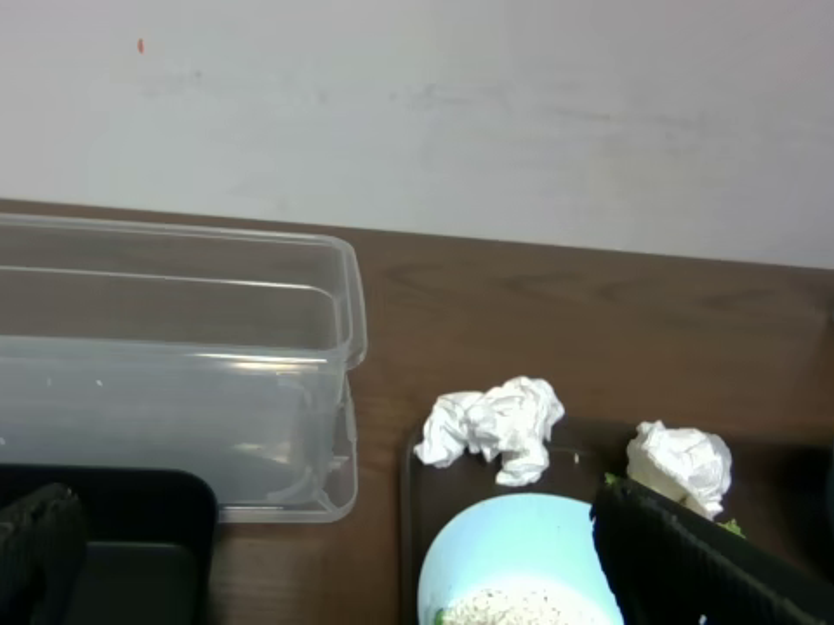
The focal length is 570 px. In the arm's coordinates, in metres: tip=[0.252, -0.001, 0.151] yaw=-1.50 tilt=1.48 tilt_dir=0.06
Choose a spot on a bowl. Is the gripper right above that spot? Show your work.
Bowl: at (518, 537)
Going straight down, the gripper lands: below the image
Gap right in the image ~ 0.095 m
Gap up in the image ~ 0.100 m
Image right, in the arm's axes = (cos(yaw), sin(yaw)) = (cos(-1.50), sin(-1.50)) = (0.071, -0.997)
Image up, in the arm's axes = (-sin(yaw), cos(yaw)) = (0.997, 0.071)
Move = gap right * image right + gap up * image up = 0.095 * (0.071, -0.997) + 0.100 * (0.997, 0.071) = (0.106, -0.088) m
New position = tip + move = (0.252, -0.001) + (0.106, -0.088) = (0.358, -0.089) m
Distance to move = sqrt(0.106**2 + (-0.088)**2) = 0.138 m
Lined up (within 0.02 m)? 0.138 >= 0.02, so no
